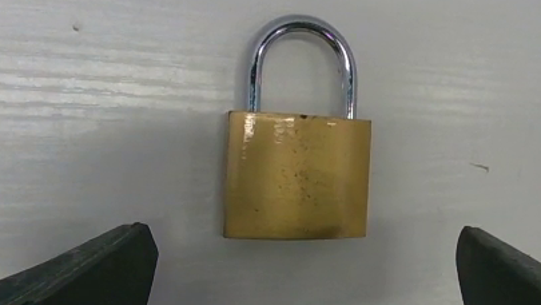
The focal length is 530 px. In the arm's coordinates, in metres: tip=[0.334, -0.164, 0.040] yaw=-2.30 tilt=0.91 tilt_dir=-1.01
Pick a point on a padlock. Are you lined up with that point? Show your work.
Padlock: pixel (297, 173)
Where the gripper would land if it went straight down: (287, 227)
Offset right in the image ≈ 0.003 m
Offset up in the image ≈ 0.018 m
Image right, in the arm's axes = (cos(yaw), sin(yaw)) = (cos(-2.30), sin(-2.30)) = (-0.666, -0.746)
Image up, in the arm's axes = (-sin(yaw), cos(yaw)) = (0.746, -0.666)
Move = offset right × image right + offset up × image up = 0.003 × (-0.666, -0.746) + 0.018 × (0.746, -0.666) = (0.011, -0.014) m
New position = tip + move = (0.334, -0.164) + (0.011, -0.014) = (0.345, -0.178) m
Distance to move = √(0.011² + (-0.014)²) = 0.018 m
Lined up (within 0.02 m)? 0.018 < 0.02, so yes
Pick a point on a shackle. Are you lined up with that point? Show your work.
Shackle: pixel (294, 24)
Where the gripper would land if it went straight down: (287, 227)
Offset right in the image ≈ 0.005 m
Offset up in the image ≈ 0.066 m
Image right, in the arm's axes = (cos(yaw), sin(yaw)) = (cos(-2.30), sin(-2.30)) = (-0.666, -0.746)
Image up, in the arm's axes = (-sin(yaw), cos(yaw)) = (0.746, -0.666)
Move = offset right × image right + offset up × image up = 0.005 × (-0.666, -0.746) + 0.066 × (0.746, -0.666) = (0.046, -0.048) m
New position = tip + move = (0.334, -0.164) + (0.046, -0.048) = (0.380, -0.212) m
Distance to move = √(0.046² + (-0.048)²) = 0.066 m
Lined up (within 0.02 m)? 0.066 ≥ 0.02, so no
